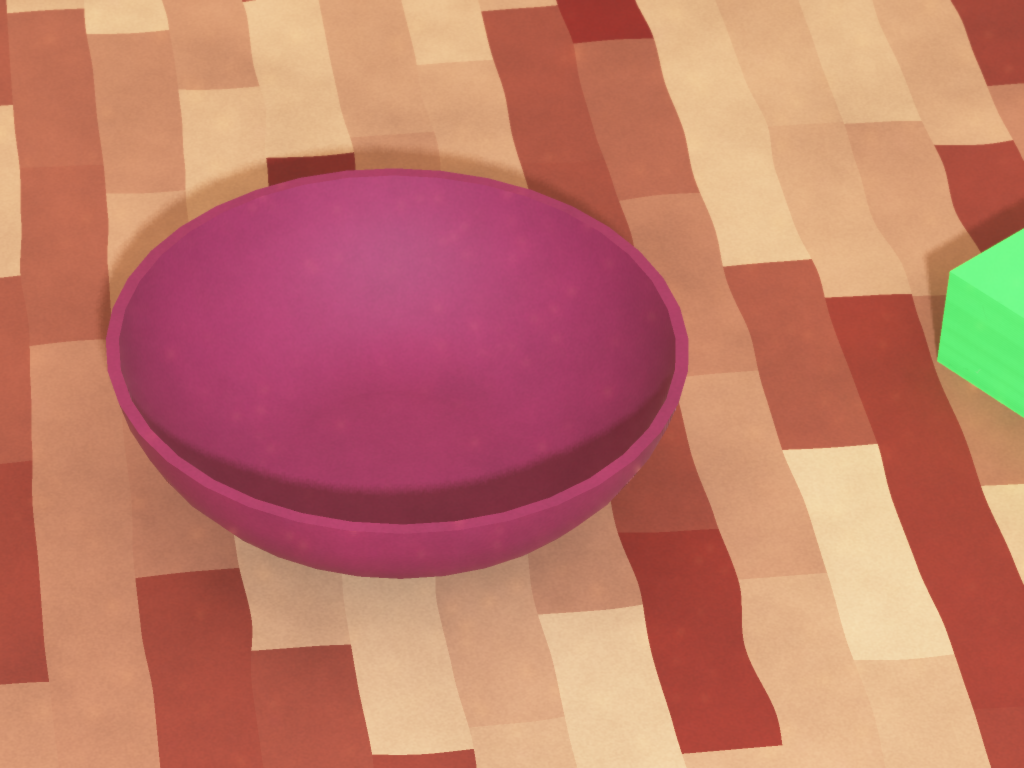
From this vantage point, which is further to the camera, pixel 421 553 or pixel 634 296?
pixel 634 296

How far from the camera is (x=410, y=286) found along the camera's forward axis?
0.853m

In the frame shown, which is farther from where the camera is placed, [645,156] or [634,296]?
[645,156]

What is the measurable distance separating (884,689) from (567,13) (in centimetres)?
27.9

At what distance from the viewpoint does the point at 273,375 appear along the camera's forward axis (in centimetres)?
83.9

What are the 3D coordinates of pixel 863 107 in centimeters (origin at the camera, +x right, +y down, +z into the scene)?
(9.6, -7.6, 94.9)

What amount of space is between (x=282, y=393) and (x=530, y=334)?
0.062 m

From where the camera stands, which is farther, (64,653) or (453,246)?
(453,246)

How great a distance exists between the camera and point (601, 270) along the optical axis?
32.83 inches

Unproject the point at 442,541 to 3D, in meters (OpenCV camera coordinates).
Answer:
(-0.015, 0.034, 0.750)

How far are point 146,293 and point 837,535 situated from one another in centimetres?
17.2

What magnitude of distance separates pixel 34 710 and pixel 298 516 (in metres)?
0.073

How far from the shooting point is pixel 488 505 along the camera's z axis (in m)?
0.810

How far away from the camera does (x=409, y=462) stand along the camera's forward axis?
32.33 inches

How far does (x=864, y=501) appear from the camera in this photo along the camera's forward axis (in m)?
0.822

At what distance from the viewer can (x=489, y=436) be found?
2.721 ft

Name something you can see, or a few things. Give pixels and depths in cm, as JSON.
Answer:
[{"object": "bowl", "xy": [397, 368], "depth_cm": 84.8}]

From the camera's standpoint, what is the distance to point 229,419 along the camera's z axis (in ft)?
2.707
